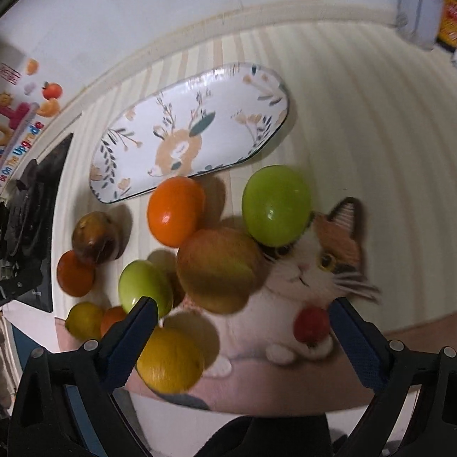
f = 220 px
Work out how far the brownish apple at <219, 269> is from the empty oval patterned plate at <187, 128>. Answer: Roughly 184 millimetres.
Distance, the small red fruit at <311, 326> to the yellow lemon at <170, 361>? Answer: That's roughly 113 millimetres.
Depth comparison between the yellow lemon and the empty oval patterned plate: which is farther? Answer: The empty oval patterned plate lies farther out.
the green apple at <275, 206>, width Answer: I'd estimate 51 millimetres.
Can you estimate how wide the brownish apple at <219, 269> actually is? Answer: roughly 62 millimetres
